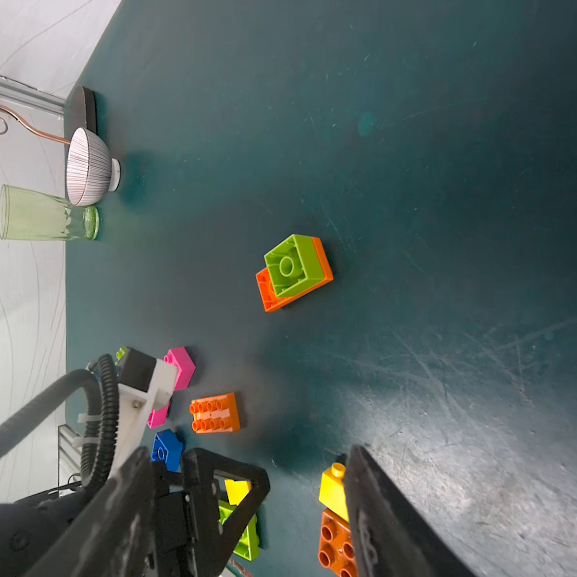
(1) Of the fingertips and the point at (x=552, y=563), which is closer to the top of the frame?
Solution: the fingertips
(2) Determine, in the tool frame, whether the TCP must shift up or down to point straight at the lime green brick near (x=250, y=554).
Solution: down
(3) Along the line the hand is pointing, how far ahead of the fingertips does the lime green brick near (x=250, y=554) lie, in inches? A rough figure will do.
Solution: 3 inches
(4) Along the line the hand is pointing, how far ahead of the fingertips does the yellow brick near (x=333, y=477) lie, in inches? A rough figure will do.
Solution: 3 inches
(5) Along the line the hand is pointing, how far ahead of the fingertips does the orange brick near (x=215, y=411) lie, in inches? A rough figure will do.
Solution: 7 inches
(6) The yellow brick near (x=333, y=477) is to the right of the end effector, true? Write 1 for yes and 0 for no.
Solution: 1
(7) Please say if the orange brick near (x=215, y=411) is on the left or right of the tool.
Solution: left
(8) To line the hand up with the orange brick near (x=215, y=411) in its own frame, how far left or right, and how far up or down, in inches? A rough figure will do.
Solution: 1 inch left, 6 inches down
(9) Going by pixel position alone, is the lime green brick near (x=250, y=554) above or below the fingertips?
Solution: below
